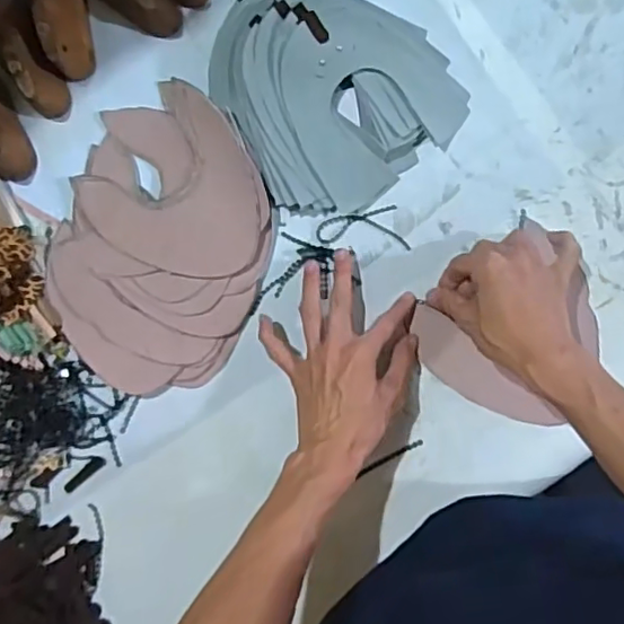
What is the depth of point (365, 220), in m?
0.60
